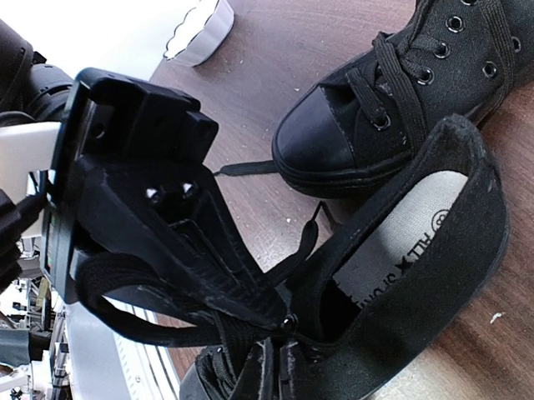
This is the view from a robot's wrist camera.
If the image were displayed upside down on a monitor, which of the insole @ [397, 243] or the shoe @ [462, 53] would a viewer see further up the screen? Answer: The insole.
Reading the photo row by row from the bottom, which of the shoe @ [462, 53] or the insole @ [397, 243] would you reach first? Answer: The insole.
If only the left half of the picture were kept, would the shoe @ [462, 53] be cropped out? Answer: Yes.
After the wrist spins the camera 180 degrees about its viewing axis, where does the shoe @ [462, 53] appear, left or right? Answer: Left.
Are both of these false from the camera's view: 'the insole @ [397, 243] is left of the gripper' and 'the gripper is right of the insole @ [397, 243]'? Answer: Yes.
